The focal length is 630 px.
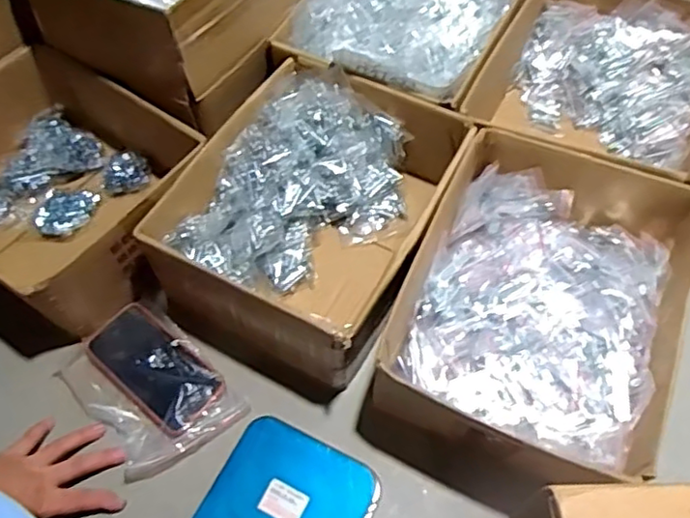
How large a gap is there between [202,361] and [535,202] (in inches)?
16.47

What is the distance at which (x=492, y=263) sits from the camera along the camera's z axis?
705 millimetres

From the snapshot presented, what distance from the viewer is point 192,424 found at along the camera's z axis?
64.2 centimetres

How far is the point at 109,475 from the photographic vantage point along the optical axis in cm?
64.1

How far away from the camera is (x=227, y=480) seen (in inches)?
23.69

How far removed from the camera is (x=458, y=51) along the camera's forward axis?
33.60 inches

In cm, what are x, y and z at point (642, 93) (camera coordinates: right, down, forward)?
(38.6, -21.5, 82.1)

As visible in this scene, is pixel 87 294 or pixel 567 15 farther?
pixel 567 15

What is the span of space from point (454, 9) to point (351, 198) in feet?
1.11

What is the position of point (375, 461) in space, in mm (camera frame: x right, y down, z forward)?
(31, 204, 638)

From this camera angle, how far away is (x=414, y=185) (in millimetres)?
821

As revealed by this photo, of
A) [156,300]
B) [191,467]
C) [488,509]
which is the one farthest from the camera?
[156,300]

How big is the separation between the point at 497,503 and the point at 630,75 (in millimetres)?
573

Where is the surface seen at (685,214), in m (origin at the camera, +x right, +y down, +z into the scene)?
(0.359, -0.047, 0.668)

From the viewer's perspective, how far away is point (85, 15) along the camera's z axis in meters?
0.74

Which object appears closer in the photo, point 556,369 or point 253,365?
point 556,369

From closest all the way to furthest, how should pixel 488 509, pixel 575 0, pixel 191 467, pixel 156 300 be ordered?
pixel 488 509 < pixel 191 467 < pixel 156 300 < pixel 575 0

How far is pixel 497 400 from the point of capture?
2.052 ft

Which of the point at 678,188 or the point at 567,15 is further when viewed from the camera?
the point at 567,15

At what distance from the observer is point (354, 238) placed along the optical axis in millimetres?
779

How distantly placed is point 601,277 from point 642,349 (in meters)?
0.08

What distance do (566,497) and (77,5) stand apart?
0.72 meters

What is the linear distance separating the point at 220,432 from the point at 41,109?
1.739 ft
